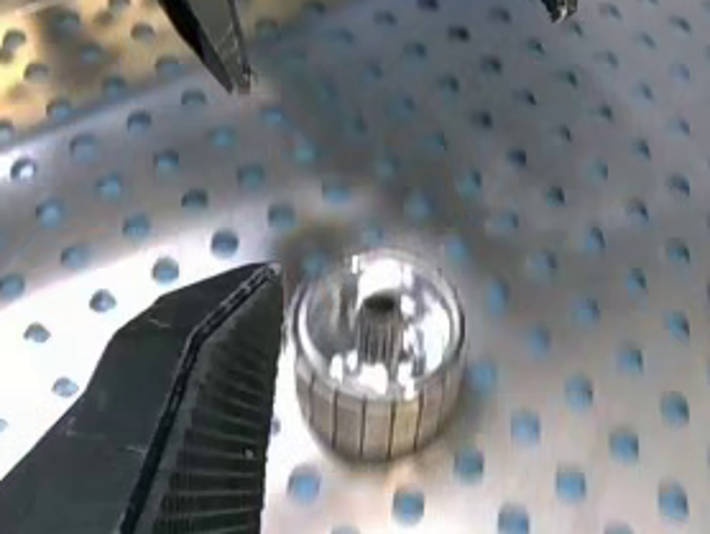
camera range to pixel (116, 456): 2.8 inches
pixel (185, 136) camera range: 9.9 inches
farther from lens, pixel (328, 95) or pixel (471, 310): pixel (328, 95)
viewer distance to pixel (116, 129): 9.9 inches
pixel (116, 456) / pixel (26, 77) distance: 8.3 inches
